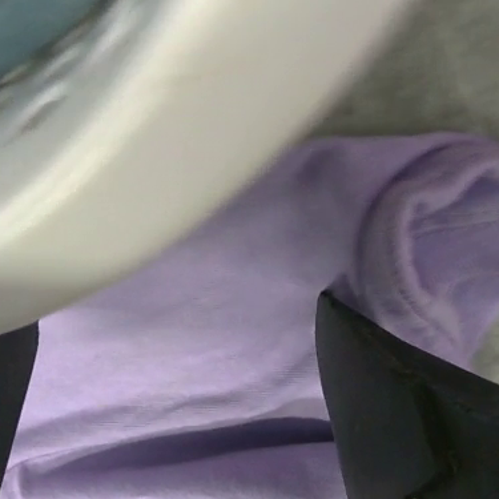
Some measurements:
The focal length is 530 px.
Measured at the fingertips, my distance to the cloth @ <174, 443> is 62 mm.
